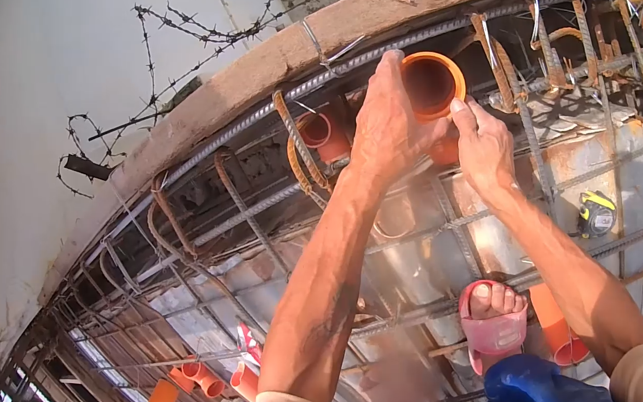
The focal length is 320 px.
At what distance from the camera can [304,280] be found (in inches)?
11.22

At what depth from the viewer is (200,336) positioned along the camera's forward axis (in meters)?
0.687

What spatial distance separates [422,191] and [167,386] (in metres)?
1.016

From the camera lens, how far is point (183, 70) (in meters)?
1.927

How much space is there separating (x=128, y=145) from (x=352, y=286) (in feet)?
3.225

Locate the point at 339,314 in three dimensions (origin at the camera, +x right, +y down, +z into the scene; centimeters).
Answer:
(1.3, 10.1, 27.6)

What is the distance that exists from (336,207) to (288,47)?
17.9 centimetres

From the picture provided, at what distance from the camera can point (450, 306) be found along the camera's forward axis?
0.439 metres

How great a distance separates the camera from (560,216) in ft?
1.222

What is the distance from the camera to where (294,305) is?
270mm

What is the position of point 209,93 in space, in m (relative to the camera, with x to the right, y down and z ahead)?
(-0.142, -0.131, 0.363)

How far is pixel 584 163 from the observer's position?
331 mm

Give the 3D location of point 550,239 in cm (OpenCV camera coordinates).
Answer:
(21.9, 3.4, 25.1)

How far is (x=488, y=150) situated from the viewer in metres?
0.295

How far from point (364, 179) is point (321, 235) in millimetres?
72

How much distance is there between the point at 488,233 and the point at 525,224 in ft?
0.477

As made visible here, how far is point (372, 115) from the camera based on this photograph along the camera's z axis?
0.320 metres
